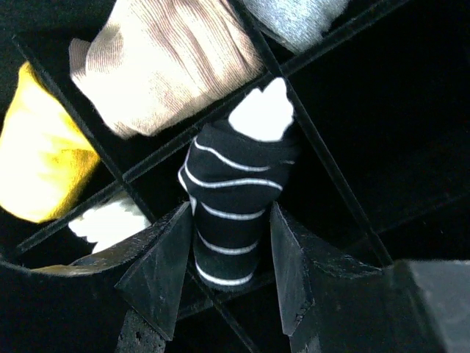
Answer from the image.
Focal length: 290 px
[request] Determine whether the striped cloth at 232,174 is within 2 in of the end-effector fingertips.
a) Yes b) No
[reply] a) Yes
